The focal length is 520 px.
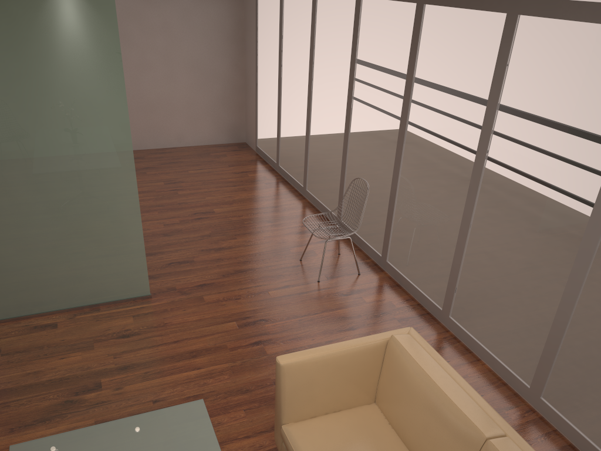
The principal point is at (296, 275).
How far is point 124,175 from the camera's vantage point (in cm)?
404

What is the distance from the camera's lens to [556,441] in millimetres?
3365

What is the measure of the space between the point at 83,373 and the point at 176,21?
5.95 m

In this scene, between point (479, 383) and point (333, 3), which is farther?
point (333, 3)

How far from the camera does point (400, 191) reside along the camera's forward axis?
4736mm

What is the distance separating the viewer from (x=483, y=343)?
4.00 meters

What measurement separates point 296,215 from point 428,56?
2677 millimetres

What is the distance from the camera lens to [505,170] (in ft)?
11.5

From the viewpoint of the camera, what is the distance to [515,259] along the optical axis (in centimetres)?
356

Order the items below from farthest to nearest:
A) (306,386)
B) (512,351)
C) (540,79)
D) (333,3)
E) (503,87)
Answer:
(333,3) → (512,351) → (503,87) → (540,79) → (306,386)

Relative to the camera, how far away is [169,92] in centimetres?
811

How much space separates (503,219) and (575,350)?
98 centimetres

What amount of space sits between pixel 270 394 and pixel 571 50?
111 inches

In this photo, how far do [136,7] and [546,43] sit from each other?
6.24m

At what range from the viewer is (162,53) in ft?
25.6

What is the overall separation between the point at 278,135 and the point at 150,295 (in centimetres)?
368

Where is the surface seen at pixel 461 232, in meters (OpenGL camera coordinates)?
(1.28, 0.34, -4.03)

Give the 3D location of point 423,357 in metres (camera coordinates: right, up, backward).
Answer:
(0.67, -0.43, -2.74)

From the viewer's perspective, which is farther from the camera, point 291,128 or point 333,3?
point 291,128

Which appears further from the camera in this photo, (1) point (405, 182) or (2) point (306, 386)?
(1) point (405, 182)

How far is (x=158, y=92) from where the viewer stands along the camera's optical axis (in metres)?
8.05

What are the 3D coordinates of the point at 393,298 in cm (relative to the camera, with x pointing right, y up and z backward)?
(89, -21, -479)

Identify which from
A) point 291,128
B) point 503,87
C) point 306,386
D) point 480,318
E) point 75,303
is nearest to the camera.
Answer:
point 306,386
